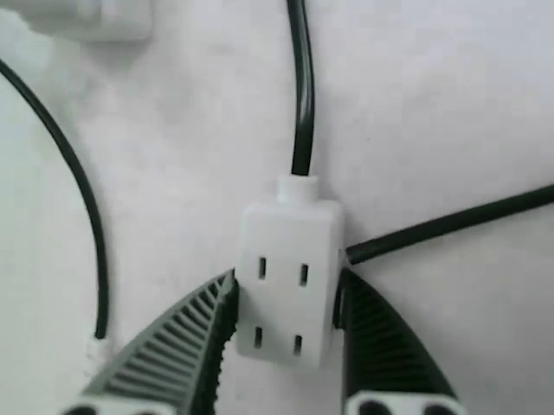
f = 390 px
Prompt: Estimate the camera's range to the socket at (293, 276). No need to be exact.
Response: 113 millimeters

Prompt: Is the desk at (450, 103) at a shallower depth than point (16, 181)? True or false?
Response: True

Prompt: what is distance of point (86, 393) to the camera
No need to be exact.
Response: 78 millimeters

Prompt: Can you measure the desk at (450, 103) to point (16, 181)? No need to be exact.
Response: 165 millimeters

Prompt: Given 300 millimeters, is point (497, 347) nearer the camera than that? True or false?
Response: True

